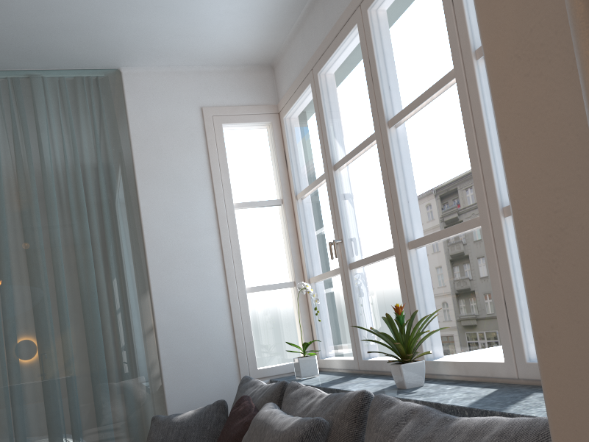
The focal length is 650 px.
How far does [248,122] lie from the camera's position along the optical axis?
4.19 metres

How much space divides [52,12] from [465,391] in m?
2.63

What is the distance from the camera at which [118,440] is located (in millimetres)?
3606

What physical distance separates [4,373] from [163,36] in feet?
6.65

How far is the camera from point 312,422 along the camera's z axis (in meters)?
1.97

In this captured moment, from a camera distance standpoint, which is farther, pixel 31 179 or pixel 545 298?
pixel 31 179

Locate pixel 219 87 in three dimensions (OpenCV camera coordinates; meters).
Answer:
(-0.47, -0.84, 4.19)

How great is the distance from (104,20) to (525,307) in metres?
15.9

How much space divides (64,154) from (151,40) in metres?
0.82

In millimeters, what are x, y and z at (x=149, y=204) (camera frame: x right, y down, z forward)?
(-858, -93, 3918)

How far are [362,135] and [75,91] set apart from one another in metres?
23.5

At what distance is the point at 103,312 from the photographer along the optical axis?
372cm

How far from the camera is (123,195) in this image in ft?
12.7

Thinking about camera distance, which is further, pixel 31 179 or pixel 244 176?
pixel 244 176

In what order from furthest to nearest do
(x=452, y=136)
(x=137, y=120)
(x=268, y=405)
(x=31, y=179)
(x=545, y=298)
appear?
(x=452, y=136)
(x=137, y=120)
(x=31, y=179)
(x=268, y=405)
(x=545, y=298)

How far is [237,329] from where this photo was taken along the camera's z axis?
391 centimetres

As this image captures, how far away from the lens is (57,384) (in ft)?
11.7

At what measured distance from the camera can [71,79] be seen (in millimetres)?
3937

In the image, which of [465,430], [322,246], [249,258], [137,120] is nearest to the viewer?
[465,430]

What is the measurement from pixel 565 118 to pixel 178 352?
3.55 m

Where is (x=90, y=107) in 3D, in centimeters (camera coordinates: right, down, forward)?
(-119, -66, 393)

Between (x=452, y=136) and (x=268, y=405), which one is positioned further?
(x=452, y=136)

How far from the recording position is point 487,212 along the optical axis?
2160 millimetres
